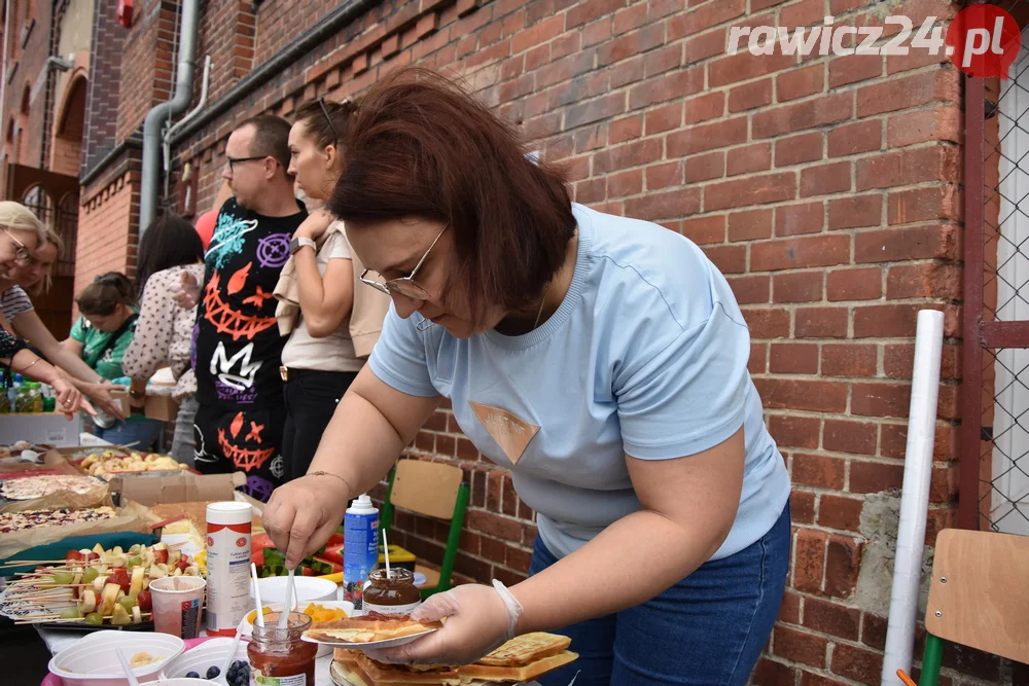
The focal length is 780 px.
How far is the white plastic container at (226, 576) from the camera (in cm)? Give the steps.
Opposite edges: (228, 501), (228, 634)
True size across the line of sight ≈ 25.3 cm
Size in pixels = 634 - 501 = 133 px
Depth = focal length * true size / size in pixels = 780 * 25.3 / 133 = 148.4 cm
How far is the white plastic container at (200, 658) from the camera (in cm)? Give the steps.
Opposite edges: (164, 674), (247, 643)
True size across the line of sight ≈ 14.4 cm
Size in pixels = sqrt((247 - 164)^2 + (674 - 643)^2) = 89 px
Depth = focal length * true size / size in pixels = 780 * 14.4 / 89 = 126.2 cm
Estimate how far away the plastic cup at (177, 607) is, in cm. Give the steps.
Opposite edges: (182, 575), (182, 638)
True size across the line of sight ≈ 11.7 cm
Size in pixels = 638 - 575 = 63 px
Depth = focal length * true size / size in pixels = 780 * 11.7 / 63 = 144.9 cm
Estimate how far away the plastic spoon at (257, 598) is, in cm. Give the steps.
Opposite edges: (255, 564), (260, 627)
True size across the line of sight ≈ 9.6 cm
Size in pixels = sqrt((260 - 255)^2 + (627 - 564)^2) = 63 px
Depth = focal length * true size / size in pixels = 780 * 9.6 / 63 = 118.9 cm
